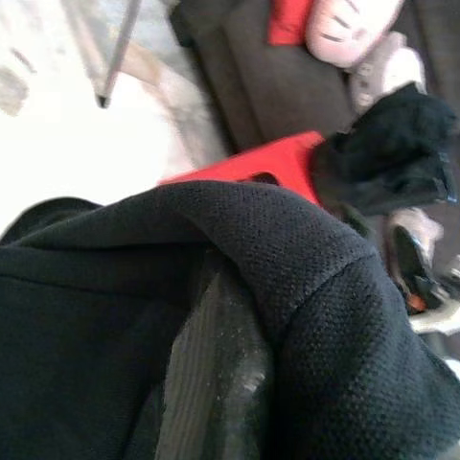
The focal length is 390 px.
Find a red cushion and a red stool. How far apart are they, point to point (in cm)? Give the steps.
Red cushion: at (289, 13), depth ~ 105.8 cm
Red stool: at (283, 158), depth ~ 94.7 cm
Difference across the image ~ 41.8 cm
Depth difference = 105.8 - 94.7 = 11.1 cm
Distance = sqrt(difference across the image**2 + depth difference**2) = sqrt(41.8**2 + 11.1**2) = 43.2 cm
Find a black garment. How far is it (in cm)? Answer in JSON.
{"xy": [51, 326], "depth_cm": 11.3}
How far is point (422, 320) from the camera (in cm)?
29.3
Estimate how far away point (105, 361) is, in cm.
10.5
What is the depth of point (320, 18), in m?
1.032
